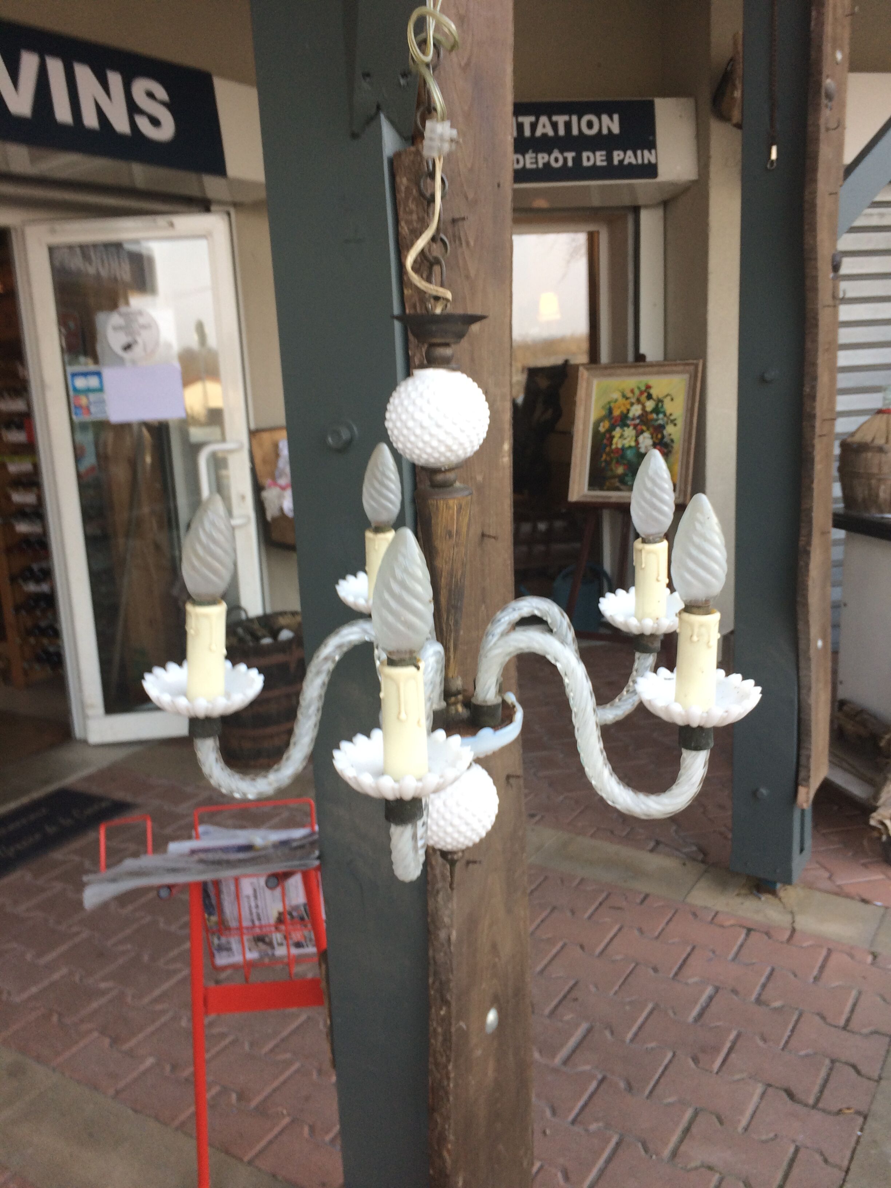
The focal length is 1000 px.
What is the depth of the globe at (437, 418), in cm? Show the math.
Endpoints: (385, 418), (489, 418)
Actual span ≈ 7.4 cm
Span in pixels = 489 − 385 = 104 px
Distance = focal length × actual span / span in pixels = 1000 × 7.4 / 104 = 71.2 cm
